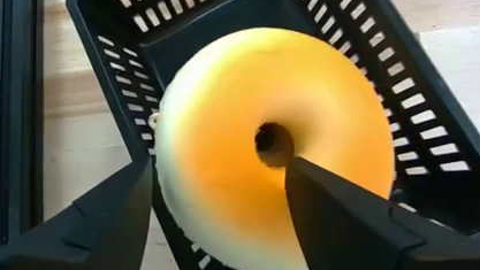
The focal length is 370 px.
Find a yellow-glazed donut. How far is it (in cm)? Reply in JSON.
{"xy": [218, 125], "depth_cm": 11.3}
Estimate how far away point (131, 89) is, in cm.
16.1
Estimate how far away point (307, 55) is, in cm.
11.8
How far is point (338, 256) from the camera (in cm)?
7.7
